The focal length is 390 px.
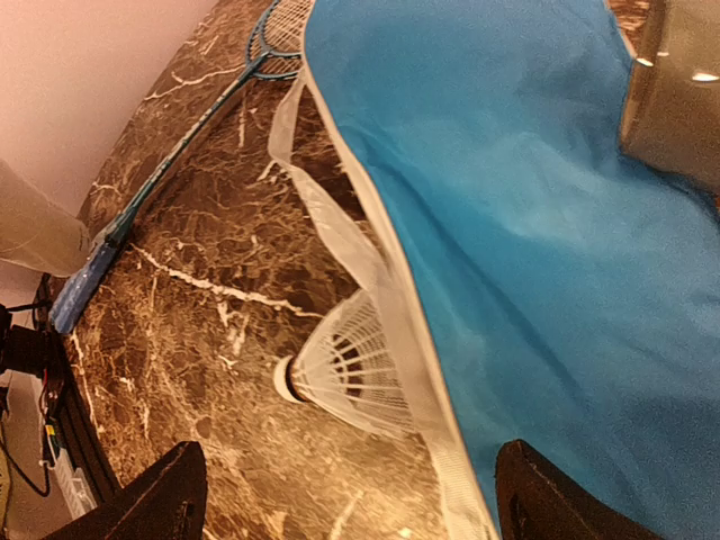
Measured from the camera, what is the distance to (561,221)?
14.4cm

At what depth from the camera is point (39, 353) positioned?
393 millimetres

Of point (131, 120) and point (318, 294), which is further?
point (131, 120)

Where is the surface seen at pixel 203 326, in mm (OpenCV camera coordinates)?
(-108, 41, 268)

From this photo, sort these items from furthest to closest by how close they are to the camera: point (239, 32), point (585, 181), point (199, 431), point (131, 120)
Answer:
1. point (131, 120)
2. point (239, 32)
3. point (199, 431)
4. point (585, 181)

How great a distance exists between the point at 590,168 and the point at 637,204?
2.6 centimetres

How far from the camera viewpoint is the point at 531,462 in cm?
7.7

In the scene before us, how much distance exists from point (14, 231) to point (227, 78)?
280 millimetres

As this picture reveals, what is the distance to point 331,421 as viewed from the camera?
0.194 meters

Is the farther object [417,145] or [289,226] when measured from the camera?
[289,226]

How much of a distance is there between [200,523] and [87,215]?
56.3 cm

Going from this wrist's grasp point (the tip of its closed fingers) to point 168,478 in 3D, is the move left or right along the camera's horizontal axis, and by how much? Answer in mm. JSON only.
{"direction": "left", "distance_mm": 43}

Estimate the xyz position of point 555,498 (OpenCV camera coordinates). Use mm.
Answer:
(43, 48, 63)

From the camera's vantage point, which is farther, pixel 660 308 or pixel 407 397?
pixel 407 397

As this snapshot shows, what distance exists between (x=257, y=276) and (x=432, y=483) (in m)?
0.169

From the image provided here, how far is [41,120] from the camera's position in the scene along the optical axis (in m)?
0.445

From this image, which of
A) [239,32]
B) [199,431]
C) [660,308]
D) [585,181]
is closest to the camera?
[660,308]

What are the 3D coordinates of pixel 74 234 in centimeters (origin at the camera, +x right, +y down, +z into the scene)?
(-26.5, -3.5, 30.6)

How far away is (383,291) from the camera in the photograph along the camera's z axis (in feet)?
0.545

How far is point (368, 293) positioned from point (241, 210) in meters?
0.163

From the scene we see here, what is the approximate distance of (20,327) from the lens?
38.4 centimetres

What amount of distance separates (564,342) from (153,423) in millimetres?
292

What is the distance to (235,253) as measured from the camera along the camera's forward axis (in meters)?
0.274

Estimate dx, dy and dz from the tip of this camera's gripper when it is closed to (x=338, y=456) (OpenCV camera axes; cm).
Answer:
(-0.6, 4.5, 9.2)

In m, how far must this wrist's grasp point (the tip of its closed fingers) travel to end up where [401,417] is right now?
0.088

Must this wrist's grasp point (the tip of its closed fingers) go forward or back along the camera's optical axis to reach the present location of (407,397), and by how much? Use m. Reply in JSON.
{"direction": "forward", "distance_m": 0.065}

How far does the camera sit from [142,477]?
0.231 ft
